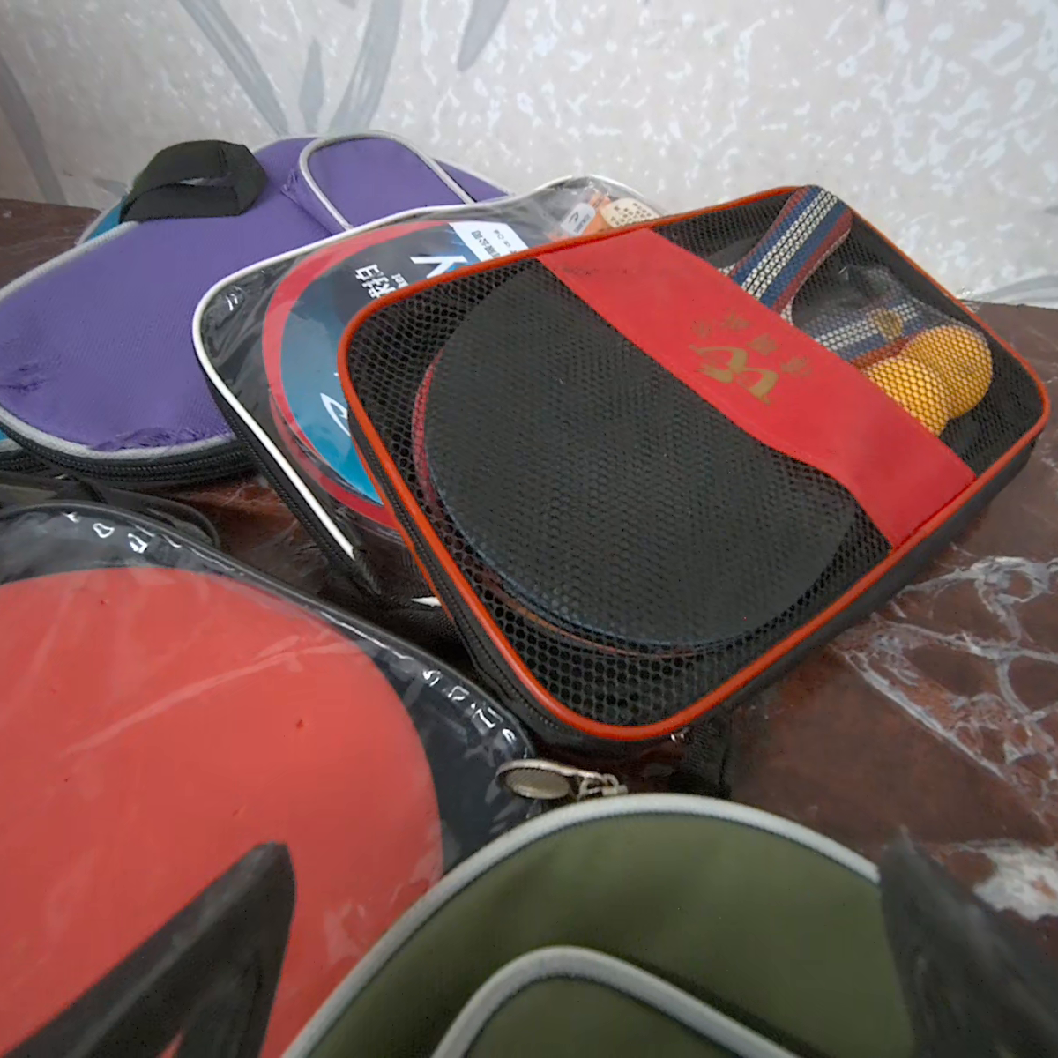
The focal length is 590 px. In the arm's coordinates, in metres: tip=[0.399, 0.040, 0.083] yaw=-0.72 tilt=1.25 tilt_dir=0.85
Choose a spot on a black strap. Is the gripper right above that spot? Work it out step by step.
Black strap: at (202, 178)
Going straight down, the gripper lands at: (578, 935)
Offset right in the image ≈ -0.183 m
Offset up in the image ≈ 0.274 m
Image right, in the arm's axes = (cos(yaw), sin(yaw)) = (cos(-0.72), sin(-0.72)) = (0.752, -0.659)
Image up, in the arm's axes = (-sin(yaw), cos(yaw)) = (0.659, 0.752)
Move = offset right × image right + offset up × image up = -0.183 × (0.752, -0.659) + 0.274 × (0.659, 0.752) = (0.043, 0.327) m
Goal = tip + move = (0.399, 0.040) + (0.043, 0.327) = (0.442, 0.367) m
Distance to move = √(0.043² + 0.327²) = 0.330 m
Lined up (within 0.02 m)? 0.330 ≥ 0.02, so no
